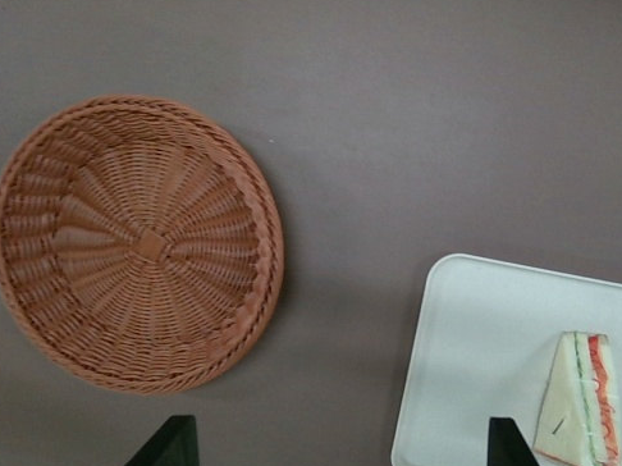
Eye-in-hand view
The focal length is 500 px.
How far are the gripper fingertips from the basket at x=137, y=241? 17.4 inches.
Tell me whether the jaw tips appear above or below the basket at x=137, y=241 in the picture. Below.
